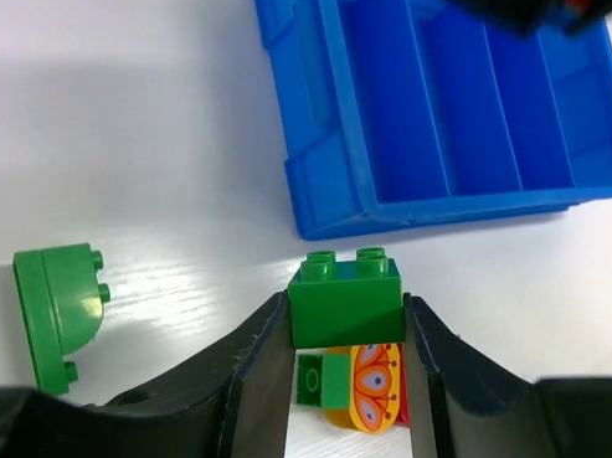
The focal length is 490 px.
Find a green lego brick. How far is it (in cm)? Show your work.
Pixel: (345, 303)
Edges: (290, 302), (401, 293)
Apparent size = sqrt((401 - 290)^2 + (302 - 293)^2) = 111 px
True size: about 3.2 cm
Depth = focal length * true size / apparent size = 490 * 3.2 / 111 = 14.1 cm
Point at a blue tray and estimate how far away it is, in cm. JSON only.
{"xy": [428, 117], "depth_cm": 33.1}
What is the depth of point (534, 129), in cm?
44.7
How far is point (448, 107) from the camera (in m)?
0.42
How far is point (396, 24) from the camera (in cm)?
34.6
